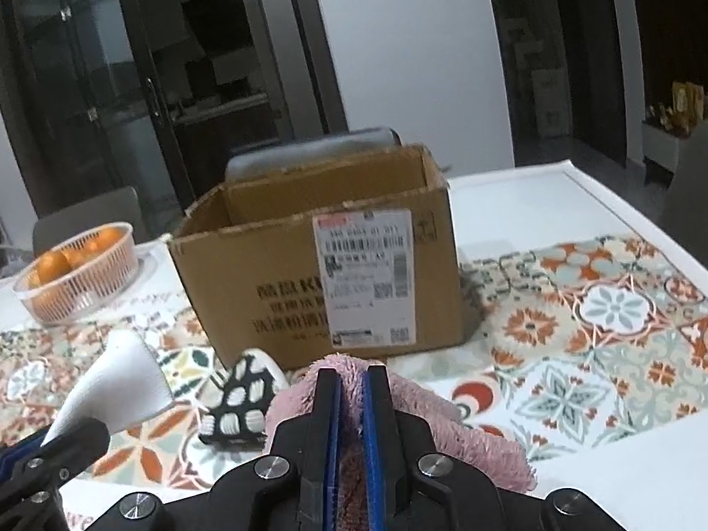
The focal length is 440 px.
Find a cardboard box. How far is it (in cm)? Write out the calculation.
Pixel: (308, 263)
Edge pixels: (186, 289), (453, 240)
Size in pixels = √((453 − 186)² + (289 − 240)²) = 271 px
True size ≈ 22.4 cm
Depth = focal length × true size / size in pixels = 440 × 22.4 / 271 = 36.4 cm
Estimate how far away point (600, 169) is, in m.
2.57
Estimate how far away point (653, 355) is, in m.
0.30
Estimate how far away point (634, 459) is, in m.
0.23
